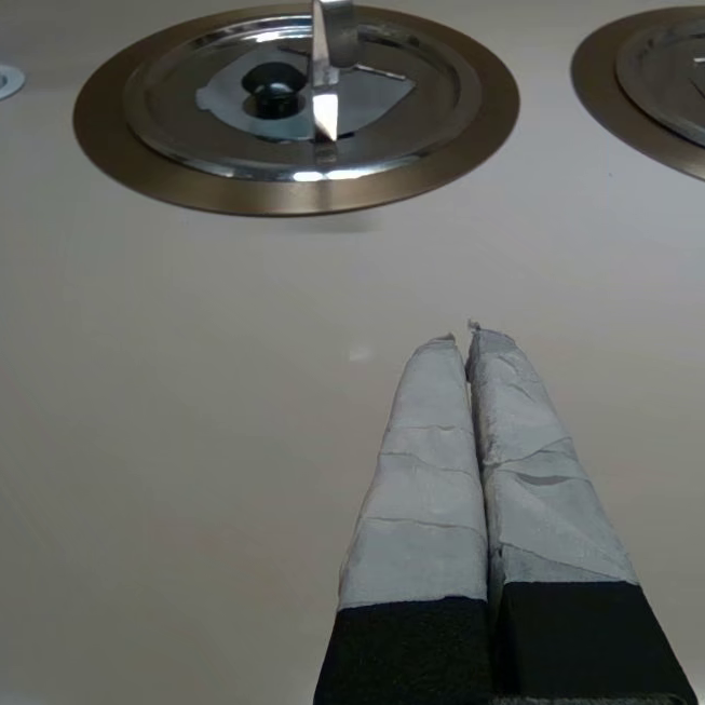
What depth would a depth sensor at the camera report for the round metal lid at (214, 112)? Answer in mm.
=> 475 millimetres
